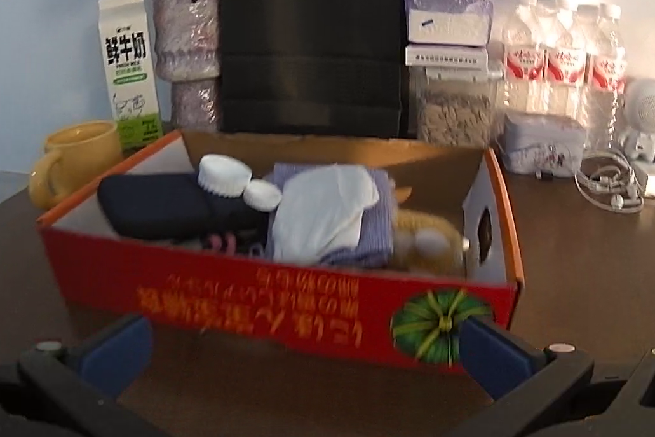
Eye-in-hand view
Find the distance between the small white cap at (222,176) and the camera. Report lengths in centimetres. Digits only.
35.5
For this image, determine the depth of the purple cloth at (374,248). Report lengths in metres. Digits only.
0.289
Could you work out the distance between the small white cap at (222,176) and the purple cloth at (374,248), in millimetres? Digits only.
133
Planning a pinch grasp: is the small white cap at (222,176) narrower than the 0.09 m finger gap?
Yes.
